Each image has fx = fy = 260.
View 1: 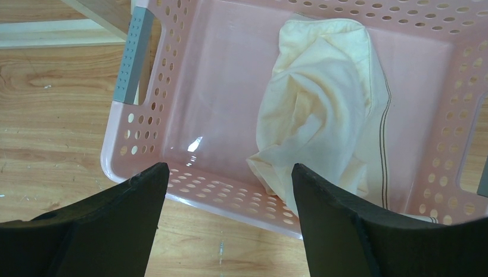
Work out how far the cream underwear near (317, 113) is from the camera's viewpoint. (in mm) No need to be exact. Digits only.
185
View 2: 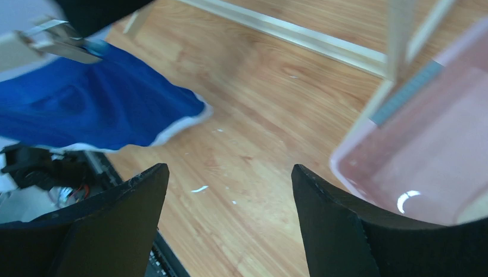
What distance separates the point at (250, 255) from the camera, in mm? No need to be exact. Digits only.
369
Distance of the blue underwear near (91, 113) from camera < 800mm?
yes
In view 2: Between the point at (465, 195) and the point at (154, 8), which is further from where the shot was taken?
point at (154, 8)
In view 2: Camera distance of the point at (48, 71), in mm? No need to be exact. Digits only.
265
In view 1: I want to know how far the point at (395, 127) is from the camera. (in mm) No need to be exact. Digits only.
257
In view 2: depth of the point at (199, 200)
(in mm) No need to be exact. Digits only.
432
